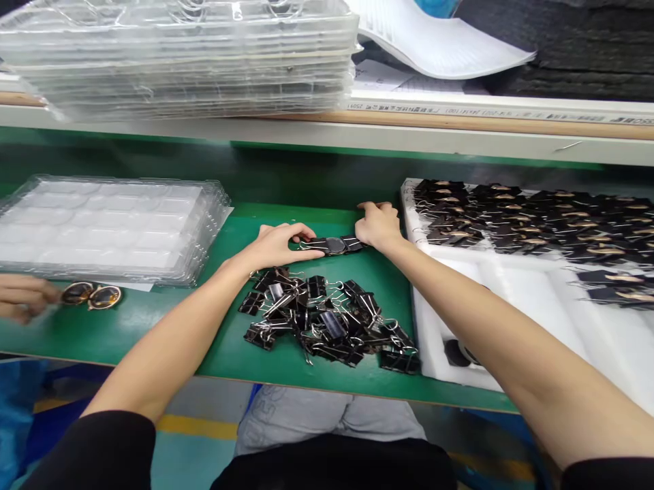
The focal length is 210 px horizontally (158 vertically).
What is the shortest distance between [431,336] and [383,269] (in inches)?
5.46

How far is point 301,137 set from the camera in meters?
0.254

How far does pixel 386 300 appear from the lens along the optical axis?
1.183 ft

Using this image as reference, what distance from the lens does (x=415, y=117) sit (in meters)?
0.234

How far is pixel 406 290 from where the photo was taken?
14.85 inches

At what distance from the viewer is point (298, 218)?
1.450ft

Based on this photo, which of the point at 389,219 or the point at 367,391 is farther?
the point at 389,219

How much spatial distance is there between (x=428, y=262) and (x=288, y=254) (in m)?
0.192

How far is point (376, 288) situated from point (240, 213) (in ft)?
1.037

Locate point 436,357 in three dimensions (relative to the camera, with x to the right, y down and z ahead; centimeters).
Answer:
(12.9, 18.0, 28.5)

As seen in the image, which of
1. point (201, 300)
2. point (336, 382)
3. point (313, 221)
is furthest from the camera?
point (313, 221)

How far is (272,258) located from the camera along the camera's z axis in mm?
313

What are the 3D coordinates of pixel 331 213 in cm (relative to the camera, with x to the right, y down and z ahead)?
(0.8, -8.9, 47.0)

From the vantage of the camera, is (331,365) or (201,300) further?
(331,365)

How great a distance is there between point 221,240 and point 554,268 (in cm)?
55.1

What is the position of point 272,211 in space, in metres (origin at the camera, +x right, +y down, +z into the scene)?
(-0.115, -0.094, 0.436)

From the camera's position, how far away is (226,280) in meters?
0.266

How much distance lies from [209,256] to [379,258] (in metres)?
0.300

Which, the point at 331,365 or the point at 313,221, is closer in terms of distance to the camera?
the point at 331,365

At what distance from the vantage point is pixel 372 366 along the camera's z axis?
0.298m

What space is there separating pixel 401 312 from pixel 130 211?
49.2 centimetres

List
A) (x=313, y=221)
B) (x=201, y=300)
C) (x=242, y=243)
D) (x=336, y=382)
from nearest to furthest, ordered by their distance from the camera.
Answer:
(x=201, y=300) < (x=336, y=382) < (x=242, y=243) < (x=313, y=221)

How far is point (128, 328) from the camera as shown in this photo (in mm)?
267
